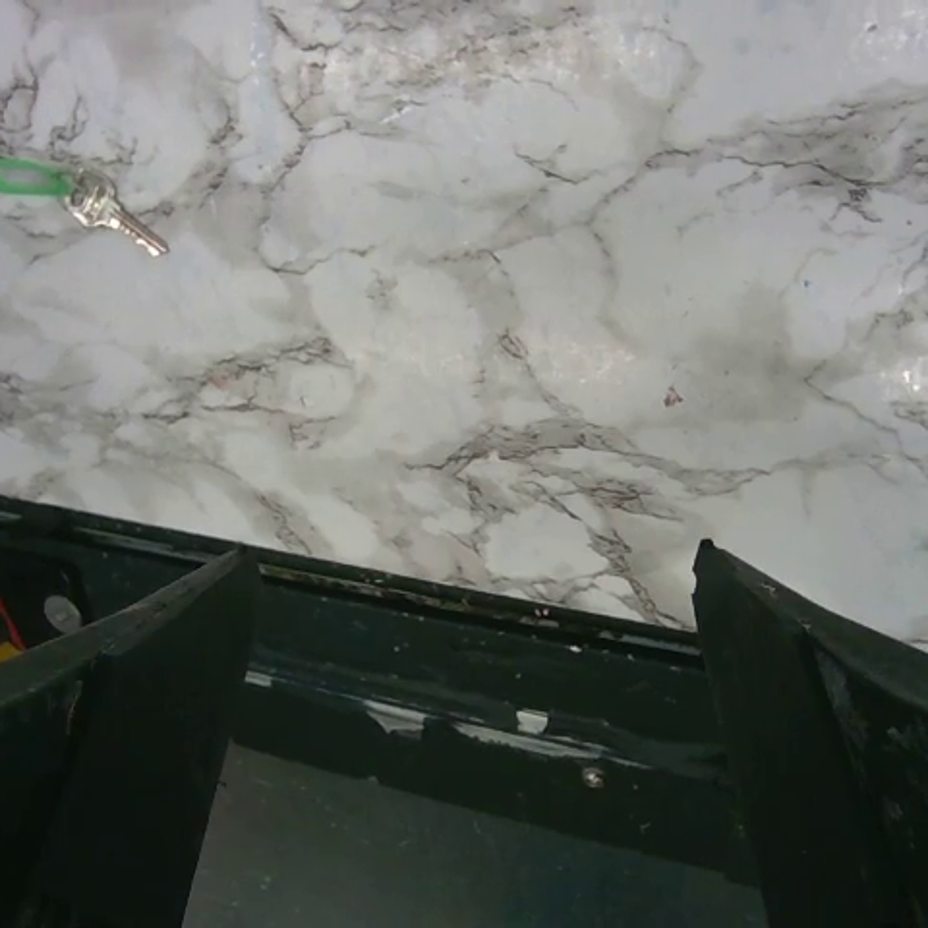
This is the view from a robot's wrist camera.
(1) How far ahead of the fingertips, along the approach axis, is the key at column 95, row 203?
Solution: 244 millimeters
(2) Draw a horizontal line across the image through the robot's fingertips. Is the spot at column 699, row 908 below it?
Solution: Yes
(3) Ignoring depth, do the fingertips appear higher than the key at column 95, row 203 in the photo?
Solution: No
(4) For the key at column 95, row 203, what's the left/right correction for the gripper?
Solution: Left 186 millimeters
